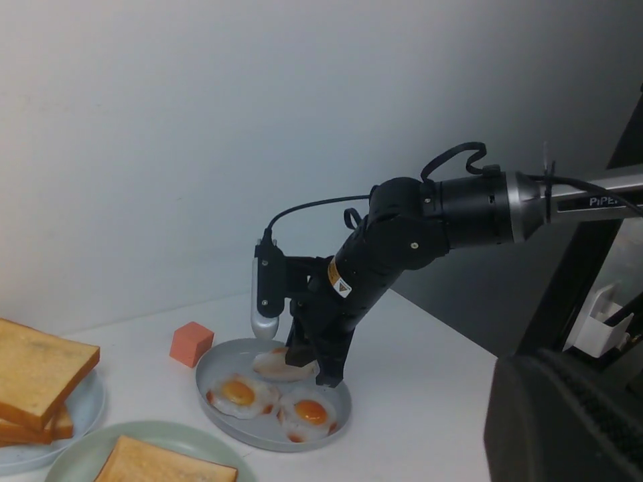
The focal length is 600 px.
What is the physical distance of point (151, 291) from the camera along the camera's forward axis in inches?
31.11

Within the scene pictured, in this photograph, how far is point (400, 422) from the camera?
0.783m

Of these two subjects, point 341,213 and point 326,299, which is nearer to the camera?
point 326,299

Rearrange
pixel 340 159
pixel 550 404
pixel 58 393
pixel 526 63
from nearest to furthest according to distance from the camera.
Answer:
1. pixel 550 404
2. pixel 58 393
3. pixel 340 159
4. pixel 526 63

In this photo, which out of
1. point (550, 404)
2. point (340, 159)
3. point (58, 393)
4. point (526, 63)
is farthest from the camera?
point (526, 63)

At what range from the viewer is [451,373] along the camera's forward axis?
3.095 ft

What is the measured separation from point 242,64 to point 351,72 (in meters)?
0.198

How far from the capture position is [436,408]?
83.7 centimetres

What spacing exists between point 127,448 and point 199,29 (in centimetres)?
44.4

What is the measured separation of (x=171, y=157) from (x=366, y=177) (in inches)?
15.17

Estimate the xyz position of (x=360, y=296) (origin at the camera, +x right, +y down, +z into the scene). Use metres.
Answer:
(0.035, 0.050, 0.546)

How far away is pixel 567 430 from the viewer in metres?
0.093

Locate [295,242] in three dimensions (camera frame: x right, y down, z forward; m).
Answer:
(-0.041, 0.002, 0.961)

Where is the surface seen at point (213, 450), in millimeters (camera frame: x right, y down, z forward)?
(-111, 216, 618)

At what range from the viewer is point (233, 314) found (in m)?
0.890

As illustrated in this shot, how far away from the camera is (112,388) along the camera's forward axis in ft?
2.222

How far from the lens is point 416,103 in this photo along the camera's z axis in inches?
39.80

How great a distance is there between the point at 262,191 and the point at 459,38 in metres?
0.439

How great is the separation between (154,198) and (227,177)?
0.109m

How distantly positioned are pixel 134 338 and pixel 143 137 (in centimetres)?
26.8

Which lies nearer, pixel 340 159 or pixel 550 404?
pixel 550 404

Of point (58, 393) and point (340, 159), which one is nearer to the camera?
point (58, 393)

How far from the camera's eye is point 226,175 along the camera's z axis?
79.3 cm
